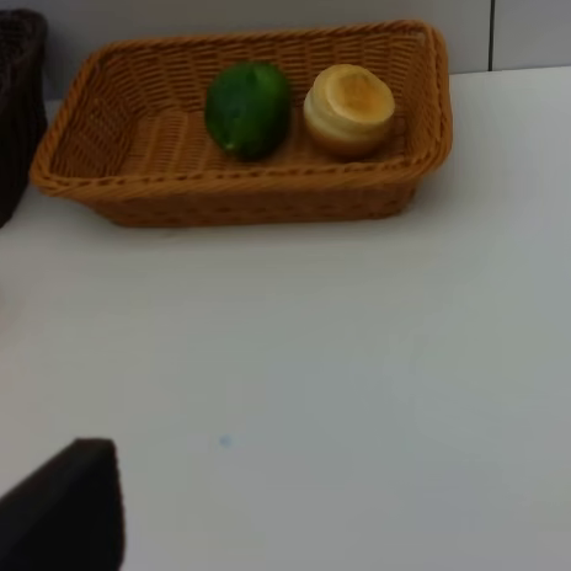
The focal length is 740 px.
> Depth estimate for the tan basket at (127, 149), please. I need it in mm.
622 millimetres
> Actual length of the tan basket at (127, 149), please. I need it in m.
0.292 metres
